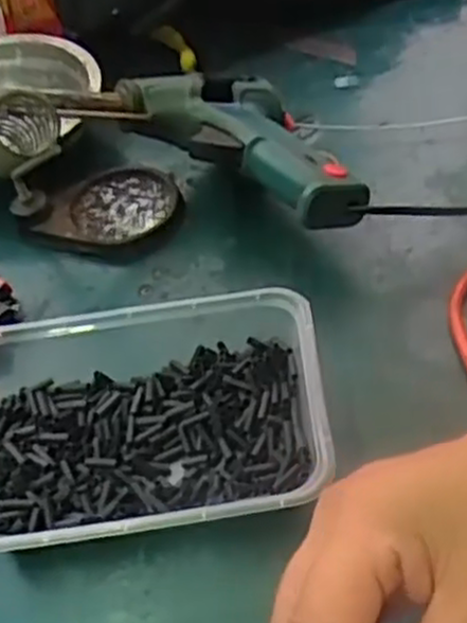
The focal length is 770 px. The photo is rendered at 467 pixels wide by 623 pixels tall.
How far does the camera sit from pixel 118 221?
0.460 m

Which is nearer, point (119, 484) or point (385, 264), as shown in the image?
point (119, 484)

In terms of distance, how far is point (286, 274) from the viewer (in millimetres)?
419

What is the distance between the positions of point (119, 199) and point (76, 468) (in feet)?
0.597

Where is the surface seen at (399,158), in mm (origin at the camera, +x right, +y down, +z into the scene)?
(101, -92, 466)

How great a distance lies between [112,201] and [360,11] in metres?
0.220

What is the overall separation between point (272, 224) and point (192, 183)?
6.3cm

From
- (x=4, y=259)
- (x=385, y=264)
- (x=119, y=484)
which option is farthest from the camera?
(x=4, y=259)

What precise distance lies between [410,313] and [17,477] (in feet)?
0.666

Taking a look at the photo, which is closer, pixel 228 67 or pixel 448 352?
pixel 448 352

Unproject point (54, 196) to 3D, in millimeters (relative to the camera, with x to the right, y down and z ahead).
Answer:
(-102, -65, 472)

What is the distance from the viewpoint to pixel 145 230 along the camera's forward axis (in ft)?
1.491

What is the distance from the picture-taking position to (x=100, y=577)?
327mm

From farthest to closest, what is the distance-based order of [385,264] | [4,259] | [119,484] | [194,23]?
1. [194,23]
2. [4,259]
3. [385,264]
4. [119,484]

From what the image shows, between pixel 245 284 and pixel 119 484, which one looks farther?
pixel 245 284

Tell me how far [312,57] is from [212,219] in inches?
6.16

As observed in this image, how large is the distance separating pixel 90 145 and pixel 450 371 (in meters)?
0.263

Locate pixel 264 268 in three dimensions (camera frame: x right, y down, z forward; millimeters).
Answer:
(17, -23, 422)

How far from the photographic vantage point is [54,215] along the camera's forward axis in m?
0.463

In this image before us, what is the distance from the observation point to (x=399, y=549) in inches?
7.94

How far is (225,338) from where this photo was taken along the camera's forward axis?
1.218ft

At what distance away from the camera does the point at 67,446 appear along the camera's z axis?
35.6cm

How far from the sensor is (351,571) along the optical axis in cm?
20.1
